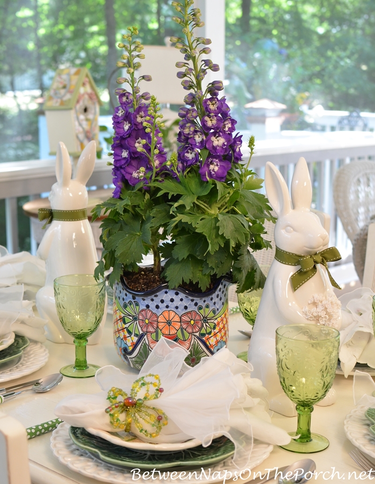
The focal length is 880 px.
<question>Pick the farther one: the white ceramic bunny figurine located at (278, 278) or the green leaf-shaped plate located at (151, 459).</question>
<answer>My answer is the white ceramic bunny figurine.</answer>
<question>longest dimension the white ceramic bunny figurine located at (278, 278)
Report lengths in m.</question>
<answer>Estimated 0.371 m.</answer>
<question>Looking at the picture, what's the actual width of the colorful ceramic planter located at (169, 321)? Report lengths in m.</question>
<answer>About 0.175 m across.</answer>
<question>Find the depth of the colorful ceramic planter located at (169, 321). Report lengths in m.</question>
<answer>Its depth is about 1.344 m.</answer>
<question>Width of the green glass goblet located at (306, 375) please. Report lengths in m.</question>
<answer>About 0.071 m, judging by the image.</answer>
